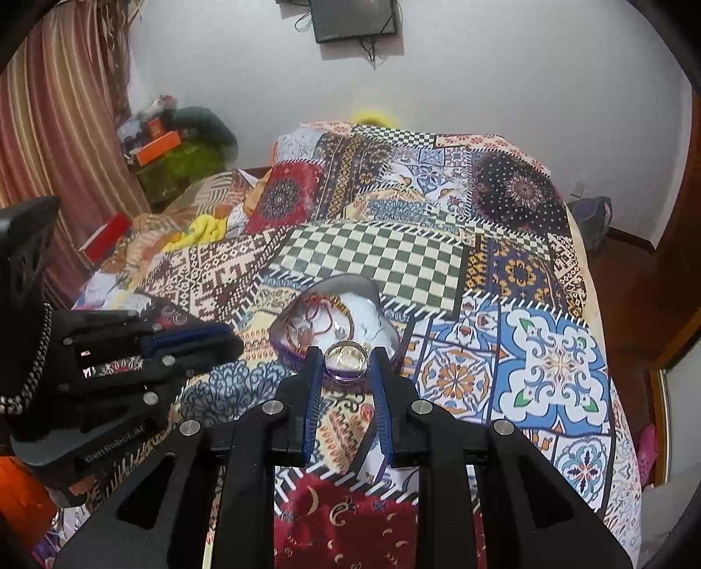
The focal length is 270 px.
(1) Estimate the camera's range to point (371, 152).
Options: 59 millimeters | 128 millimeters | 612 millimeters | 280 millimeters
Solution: 612 millimeters
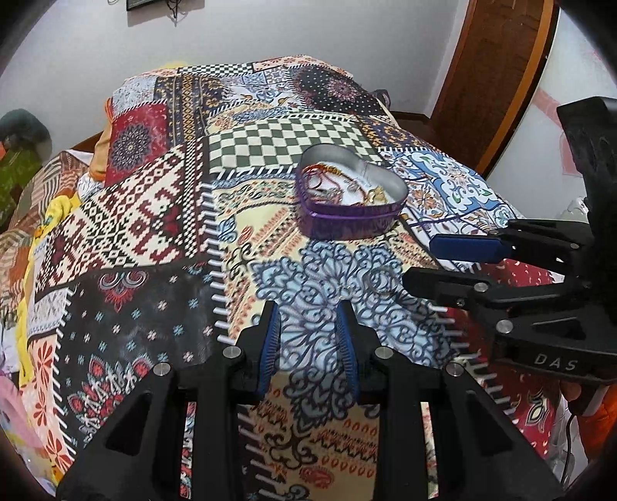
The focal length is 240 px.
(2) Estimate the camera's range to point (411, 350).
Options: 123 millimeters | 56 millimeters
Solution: 123 millimeters
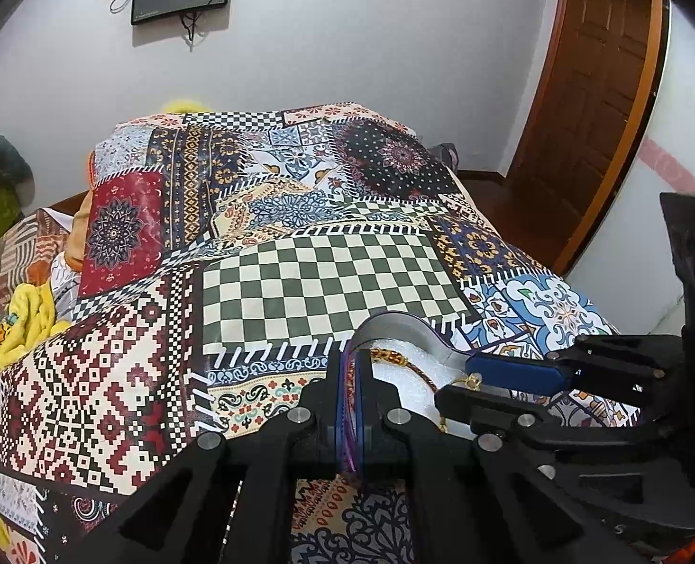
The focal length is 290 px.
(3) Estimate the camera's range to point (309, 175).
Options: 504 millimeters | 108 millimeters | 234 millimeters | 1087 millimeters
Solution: 504 millimeters
